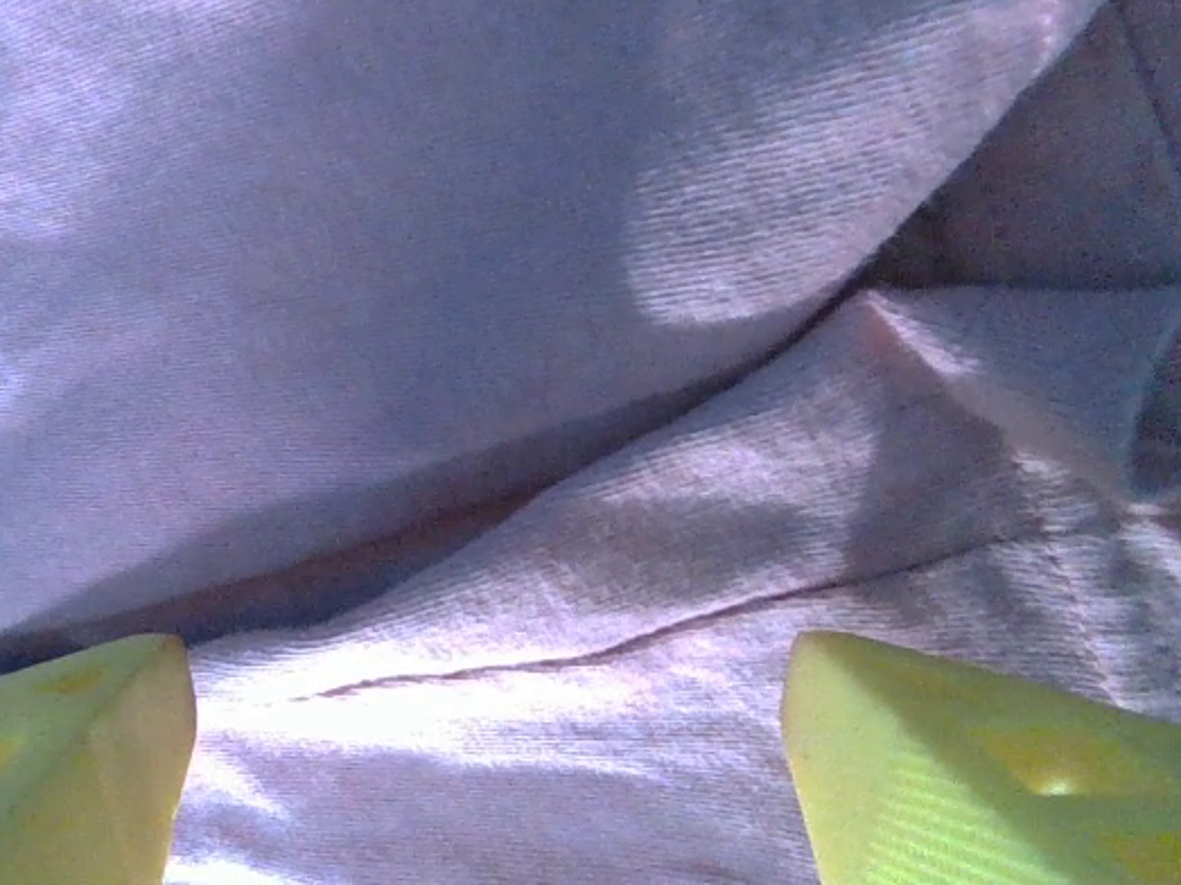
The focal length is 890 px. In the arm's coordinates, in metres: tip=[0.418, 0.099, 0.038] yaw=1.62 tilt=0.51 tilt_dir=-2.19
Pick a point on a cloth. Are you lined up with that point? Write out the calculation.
Cloth: at (482, 265)
Where the gripper would land: (534, 623)
Gap right in the picture: about -0.009 m
Gap up in the picture: about 0.042 m
Picture right, in the arm's axes = (cos(yaw), sin(yaw)) = (cos(1.62), sin(1.62)) = (-0.049, 0.999)
Picture up, in the arm's axes = (-sin(yaw), cos(yaw)) = (-0.999, -0.049)
Move = gap right * picture right + gap up * picture up = -0.009 * (-0.049, 0.999) + 0.042 * (-0.999, -0.049) = (-0.042, -0.011) m
Goal = tip + move = (0.418, 0.099) + (-0.042, -0.011) = (0.376, 0.088) m
Length of the move = sqrt((-0.042)^2 + (-0.011)^2) = 0.043 m
Lined up (within 0.02 m)? 0.043 >= 0.02, so no
